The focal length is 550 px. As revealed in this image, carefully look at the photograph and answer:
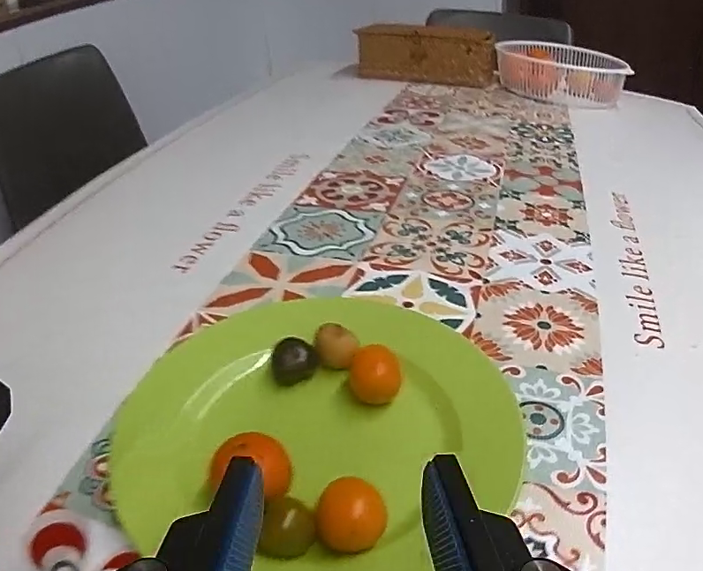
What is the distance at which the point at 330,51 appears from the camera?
76.37 inches

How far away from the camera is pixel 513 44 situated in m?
0.980

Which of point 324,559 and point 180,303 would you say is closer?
point 324,559

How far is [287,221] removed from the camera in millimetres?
510

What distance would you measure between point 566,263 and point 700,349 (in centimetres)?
13.8

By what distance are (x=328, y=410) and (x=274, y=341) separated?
63mm

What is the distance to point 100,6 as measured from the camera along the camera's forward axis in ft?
3.689

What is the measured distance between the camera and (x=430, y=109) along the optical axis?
2.685ft

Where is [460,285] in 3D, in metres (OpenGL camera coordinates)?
(0.083, 0.000, -0.412)

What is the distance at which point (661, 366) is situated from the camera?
32.6 cm

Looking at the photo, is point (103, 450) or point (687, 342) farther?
point (687, 342)

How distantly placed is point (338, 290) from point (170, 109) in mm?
1270

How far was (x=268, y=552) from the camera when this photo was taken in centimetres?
21.8

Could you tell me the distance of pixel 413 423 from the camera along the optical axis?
0.292 m

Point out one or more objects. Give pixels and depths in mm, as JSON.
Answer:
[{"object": "wicker box", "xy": [424, 54], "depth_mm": 949}, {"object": "small orange", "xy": [376, 372], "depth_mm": 294}, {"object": "patterned runner", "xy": [475, 193], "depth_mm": 547}, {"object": "greenish fruit", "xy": [285, 526], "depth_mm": 217}, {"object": "green plate", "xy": [424, 416], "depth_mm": 294}, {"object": "dark fruit", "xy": [292, 361], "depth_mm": 312}]

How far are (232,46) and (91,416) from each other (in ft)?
5.503

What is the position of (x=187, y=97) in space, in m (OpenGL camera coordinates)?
(-0.489, 0.574, -1.528)

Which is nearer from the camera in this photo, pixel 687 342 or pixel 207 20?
pixel 687 342
